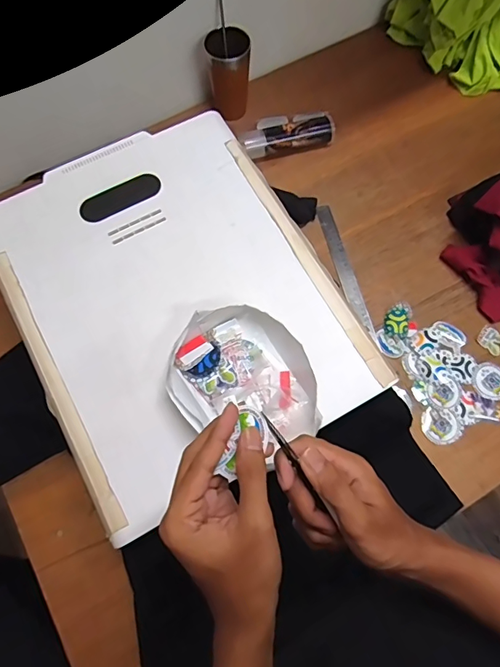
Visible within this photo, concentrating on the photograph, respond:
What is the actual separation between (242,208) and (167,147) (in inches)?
6.04

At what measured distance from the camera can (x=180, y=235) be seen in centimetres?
63.5

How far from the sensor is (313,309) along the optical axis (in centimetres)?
60.0

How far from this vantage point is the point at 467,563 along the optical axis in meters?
0.344

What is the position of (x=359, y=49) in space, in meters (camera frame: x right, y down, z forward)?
(0.241, -0.623, 0.978)

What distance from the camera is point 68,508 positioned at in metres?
0.683

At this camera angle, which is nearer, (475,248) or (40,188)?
(40,188)

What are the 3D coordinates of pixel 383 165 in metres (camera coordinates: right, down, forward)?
(0.262, -0.330, 0.877)

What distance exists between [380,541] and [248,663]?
4.74 inches

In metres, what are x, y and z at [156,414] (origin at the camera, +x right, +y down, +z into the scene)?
(-0.116, 0.100, 0.553)

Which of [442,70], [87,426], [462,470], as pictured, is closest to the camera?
[87,426]

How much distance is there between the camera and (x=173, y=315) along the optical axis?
1.965ft

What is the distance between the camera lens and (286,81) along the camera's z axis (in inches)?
36.74

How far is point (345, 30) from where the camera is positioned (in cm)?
100.5

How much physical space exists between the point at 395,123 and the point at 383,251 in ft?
0.993

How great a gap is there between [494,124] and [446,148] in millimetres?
105

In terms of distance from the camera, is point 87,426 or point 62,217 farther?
point 62,217

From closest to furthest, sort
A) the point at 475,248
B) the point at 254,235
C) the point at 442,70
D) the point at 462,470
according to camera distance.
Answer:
the point at 254,235 < the point at 462,470 < the point at 475,248 < the point at 442,70

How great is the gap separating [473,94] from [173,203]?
0.706 m

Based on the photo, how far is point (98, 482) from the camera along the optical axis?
53.2 cm

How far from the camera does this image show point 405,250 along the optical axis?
0.816m

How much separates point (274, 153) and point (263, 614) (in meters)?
0.782
